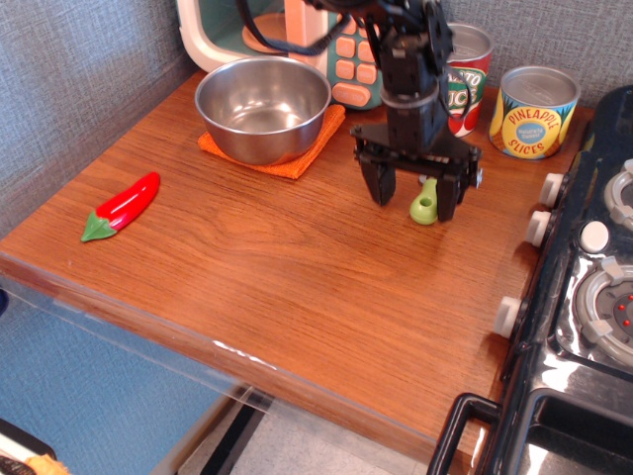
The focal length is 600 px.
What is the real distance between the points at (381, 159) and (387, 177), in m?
0.02
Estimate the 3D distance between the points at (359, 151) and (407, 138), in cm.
5.6
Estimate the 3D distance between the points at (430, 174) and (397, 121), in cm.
5.4
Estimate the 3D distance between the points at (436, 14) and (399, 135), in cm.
9.3
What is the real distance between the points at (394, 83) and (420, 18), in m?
0.05
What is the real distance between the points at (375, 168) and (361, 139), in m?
0.03
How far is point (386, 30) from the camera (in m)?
0.40
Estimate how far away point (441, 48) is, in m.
0.39
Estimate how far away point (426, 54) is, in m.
0.39
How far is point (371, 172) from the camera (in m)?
0.47
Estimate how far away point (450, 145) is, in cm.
43.0
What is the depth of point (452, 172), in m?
0.43
